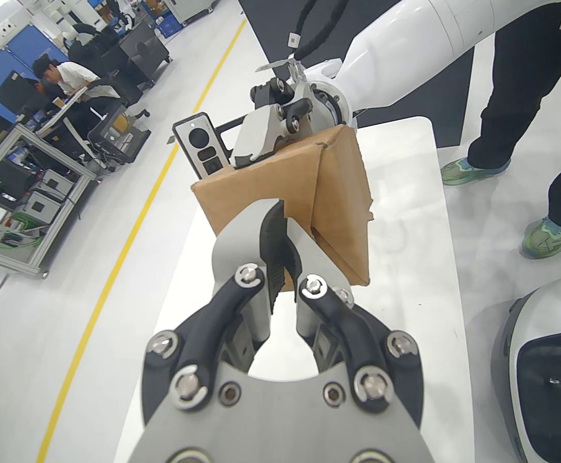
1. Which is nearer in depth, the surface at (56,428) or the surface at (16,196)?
the surface at (56,428)
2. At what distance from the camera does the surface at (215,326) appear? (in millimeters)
75 mm
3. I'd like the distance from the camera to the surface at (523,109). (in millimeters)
673 mm
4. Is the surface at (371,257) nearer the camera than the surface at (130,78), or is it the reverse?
the surface at (371,257)
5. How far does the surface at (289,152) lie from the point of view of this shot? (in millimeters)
115 mm
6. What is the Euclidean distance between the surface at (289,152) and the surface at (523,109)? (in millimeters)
987 mm
